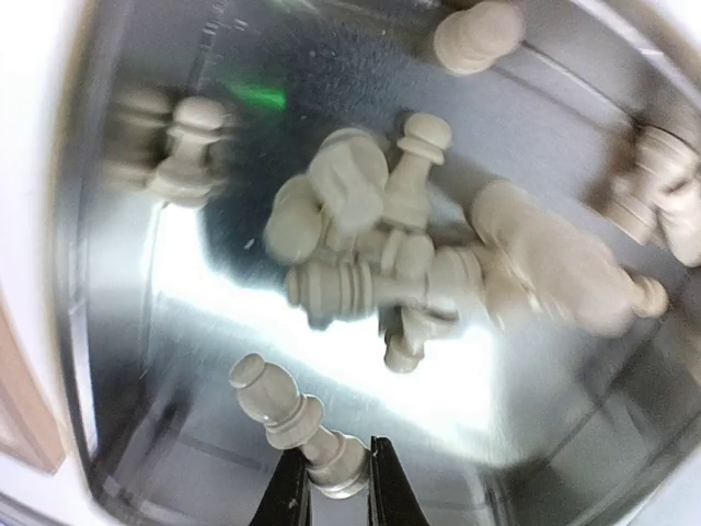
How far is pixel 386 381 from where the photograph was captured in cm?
12.8

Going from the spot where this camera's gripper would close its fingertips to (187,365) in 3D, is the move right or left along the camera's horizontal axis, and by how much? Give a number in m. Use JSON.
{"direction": "left", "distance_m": 0.057}

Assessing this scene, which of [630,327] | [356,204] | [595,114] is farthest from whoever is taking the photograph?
[630,327]

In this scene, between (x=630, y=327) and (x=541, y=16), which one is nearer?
(x=541, y=16)

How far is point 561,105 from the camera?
88 mm

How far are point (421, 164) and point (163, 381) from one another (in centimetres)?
12.3

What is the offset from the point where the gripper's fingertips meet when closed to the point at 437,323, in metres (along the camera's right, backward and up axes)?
(0.026, -0.006, 0.036)

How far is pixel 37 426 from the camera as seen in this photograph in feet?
0.46

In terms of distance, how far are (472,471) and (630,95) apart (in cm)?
16.5

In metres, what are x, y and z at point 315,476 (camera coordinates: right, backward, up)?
(-0.006, -0.078, -0.050)

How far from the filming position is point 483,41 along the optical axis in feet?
0.20

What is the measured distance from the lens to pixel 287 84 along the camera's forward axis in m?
0.09

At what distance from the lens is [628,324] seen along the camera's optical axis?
0.11 m

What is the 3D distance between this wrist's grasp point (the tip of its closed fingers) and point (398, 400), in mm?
44

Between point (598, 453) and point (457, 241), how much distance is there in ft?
0.36

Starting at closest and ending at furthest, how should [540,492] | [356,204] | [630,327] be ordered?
[356,204]
[630,327]
[540,492]

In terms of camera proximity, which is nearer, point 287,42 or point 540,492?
point 287,42

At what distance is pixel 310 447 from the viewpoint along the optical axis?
78mm

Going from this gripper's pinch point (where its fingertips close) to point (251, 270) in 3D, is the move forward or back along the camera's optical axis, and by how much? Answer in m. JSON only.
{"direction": "forward", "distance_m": 0.019}

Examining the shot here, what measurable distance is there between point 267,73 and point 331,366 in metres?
0.09

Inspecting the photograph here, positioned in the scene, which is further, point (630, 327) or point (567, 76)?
point (630, 327)

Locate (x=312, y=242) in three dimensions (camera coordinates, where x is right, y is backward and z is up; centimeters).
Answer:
(-0.7, -8.4, 0.5)

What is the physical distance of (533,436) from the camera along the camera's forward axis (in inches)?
5.47

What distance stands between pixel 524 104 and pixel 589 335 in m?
0.09

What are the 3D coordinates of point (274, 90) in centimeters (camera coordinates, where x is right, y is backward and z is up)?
(-1.8, -9.0, 4.5)

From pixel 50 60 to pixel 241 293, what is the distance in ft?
0.34

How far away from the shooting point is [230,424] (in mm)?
141
